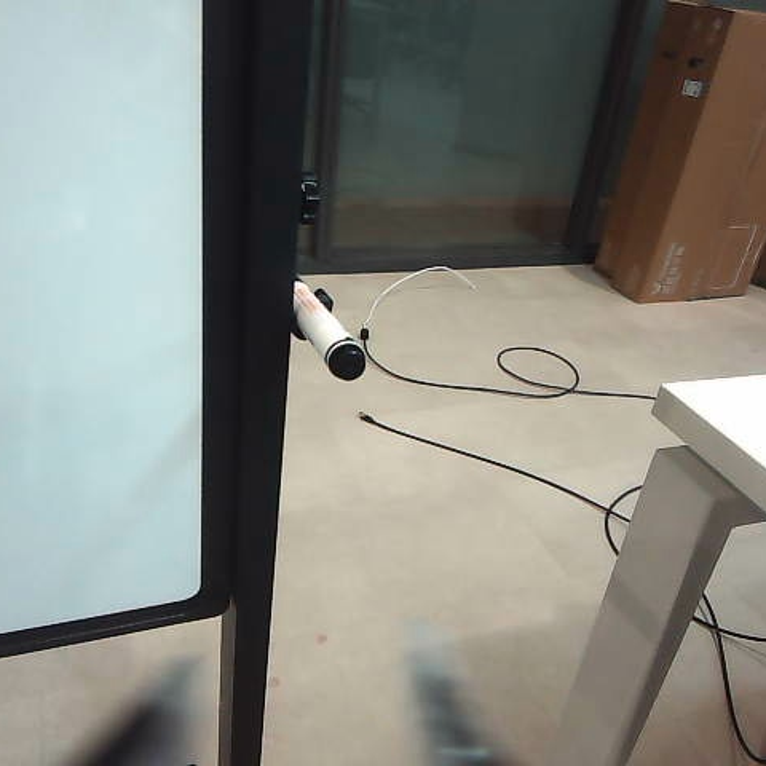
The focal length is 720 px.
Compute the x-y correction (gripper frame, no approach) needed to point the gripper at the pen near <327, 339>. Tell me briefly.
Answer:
Go 1.3 cm left and 5.3 cm down.
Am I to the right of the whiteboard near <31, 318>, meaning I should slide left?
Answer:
Yes
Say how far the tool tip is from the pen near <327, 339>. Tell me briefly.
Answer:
19.7 cm away.
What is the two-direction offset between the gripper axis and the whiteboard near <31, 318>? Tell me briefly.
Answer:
Shift 13.0 cm left and 4.7 cm down.
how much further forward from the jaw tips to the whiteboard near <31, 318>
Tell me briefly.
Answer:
19.3 cm.
